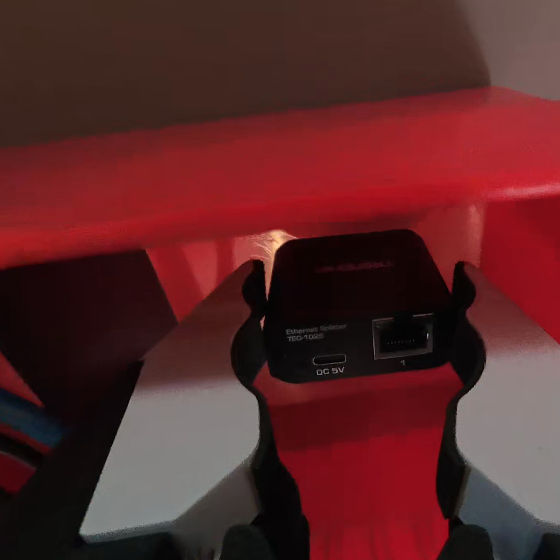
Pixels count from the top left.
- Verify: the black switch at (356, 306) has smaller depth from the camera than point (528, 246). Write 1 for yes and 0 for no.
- 1
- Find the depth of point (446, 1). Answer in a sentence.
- It's 13.1cm away.
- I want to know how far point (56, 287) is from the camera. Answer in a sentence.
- Point (56, 287) sits about 11.6cm away.
